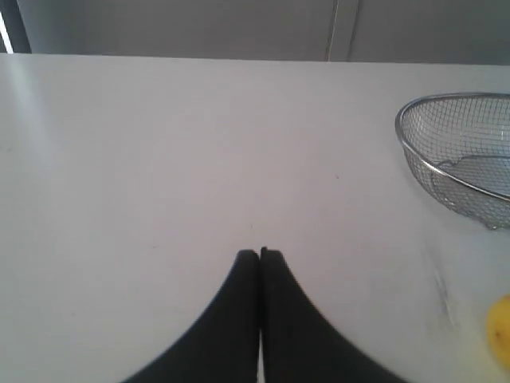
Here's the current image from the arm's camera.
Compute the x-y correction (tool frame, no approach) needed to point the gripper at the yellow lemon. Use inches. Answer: right: 6.1 inches and down: 4.0 inches
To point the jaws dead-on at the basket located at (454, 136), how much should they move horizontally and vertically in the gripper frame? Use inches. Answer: right: 9.2 inches and down: 1.9 inches
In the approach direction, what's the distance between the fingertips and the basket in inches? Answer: about 13.7 inches
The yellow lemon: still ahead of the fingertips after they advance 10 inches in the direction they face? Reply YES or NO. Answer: NO
